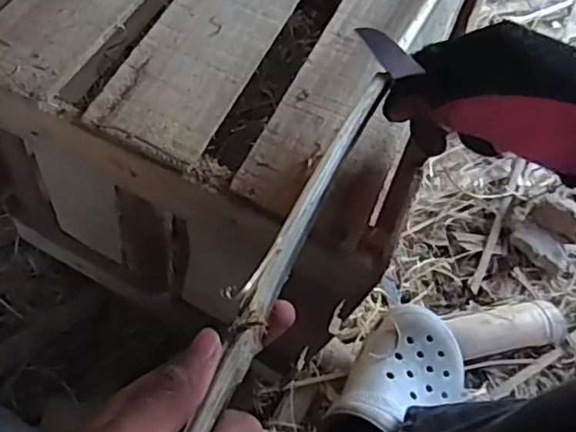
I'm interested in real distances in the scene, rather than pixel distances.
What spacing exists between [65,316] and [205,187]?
1.365 feet

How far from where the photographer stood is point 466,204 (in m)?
0.965

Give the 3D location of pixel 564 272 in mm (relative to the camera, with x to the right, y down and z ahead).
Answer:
(394, 75, 941)

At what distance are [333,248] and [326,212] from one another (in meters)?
0.024

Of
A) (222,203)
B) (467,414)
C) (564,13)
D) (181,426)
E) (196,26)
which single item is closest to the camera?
(181,426)

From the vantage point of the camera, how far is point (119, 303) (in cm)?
69.6

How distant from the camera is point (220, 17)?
46.4 cm

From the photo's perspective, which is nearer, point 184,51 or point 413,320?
point 184,51

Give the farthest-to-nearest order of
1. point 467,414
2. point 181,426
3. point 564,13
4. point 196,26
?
point 564,13
point 467,414
point 196,26
point 181,426

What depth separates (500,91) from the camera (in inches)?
13.50

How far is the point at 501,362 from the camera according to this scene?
874 millimetres

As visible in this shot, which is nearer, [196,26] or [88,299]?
[196,26]

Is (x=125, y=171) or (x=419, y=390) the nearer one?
(x=125, y=171)

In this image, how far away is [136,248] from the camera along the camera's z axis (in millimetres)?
580

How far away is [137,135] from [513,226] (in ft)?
2.321

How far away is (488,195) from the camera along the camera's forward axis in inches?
37.80

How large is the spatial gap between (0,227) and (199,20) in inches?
20.67

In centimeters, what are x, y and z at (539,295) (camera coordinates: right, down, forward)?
(35.1, 10.7, 91.9)

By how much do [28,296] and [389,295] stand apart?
0.500 meters

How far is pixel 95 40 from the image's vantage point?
429mm

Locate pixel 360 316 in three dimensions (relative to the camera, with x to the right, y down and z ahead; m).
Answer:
(0.089, 0.128, 0.800)

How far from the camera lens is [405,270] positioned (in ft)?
2.950

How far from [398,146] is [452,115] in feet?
0.210
